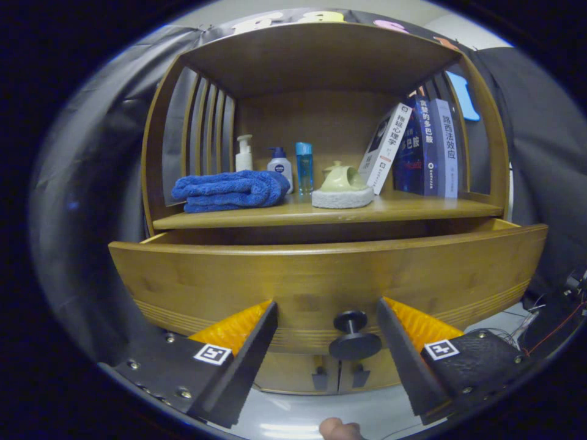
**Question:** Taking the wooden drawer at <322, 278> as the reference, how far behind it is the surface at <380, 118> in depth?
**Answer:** Approximately 35.7 centimetres.

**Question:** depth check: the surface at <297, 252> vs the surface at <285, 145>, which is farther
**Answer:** The surface at <285, 145>.

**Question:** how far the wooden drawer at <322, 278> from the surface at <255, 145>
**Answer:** Approximately 53.2 centimetres.

